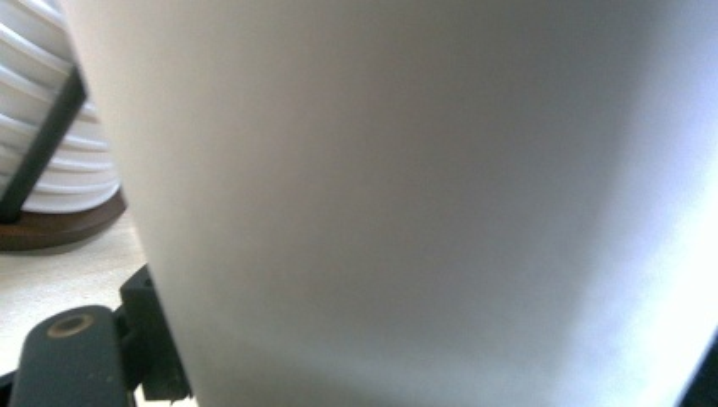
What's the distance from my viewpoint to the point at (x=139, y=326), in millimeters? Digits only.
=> 73
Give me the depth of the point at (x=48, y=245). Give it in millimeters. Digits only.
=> 150
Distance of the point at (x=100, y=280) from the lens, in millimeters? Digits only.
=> 159
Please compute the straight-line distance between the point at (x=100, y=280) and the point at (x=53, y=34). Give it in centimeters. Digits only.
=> 10.3
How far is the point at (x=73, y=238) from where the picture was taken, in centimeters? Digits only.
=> 15.8
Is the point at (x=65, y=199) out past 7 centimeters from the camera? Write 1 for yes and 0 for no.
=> 1
